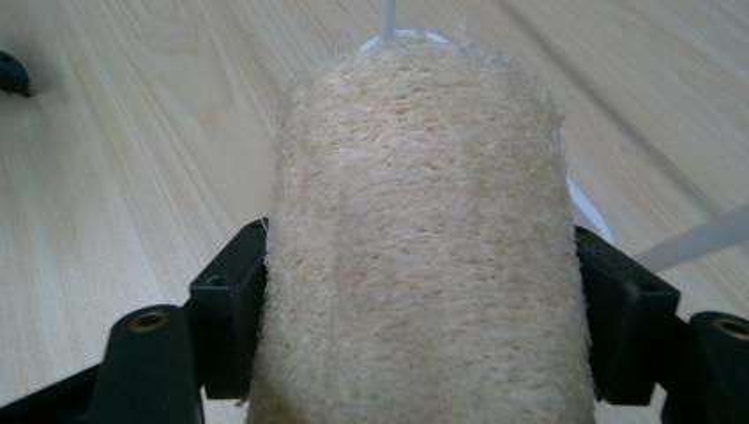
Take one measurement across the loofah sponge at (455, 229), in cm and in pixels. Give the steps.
Actual span ≈ 5.9 cm
Edge pixels: (269, 229), (573, 229)
Span in the image = 573 - 269 = 304 px
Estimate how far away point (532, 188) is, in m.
0.069
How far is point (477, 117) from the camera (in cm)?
6.8
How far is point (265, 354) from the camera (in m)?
0.069
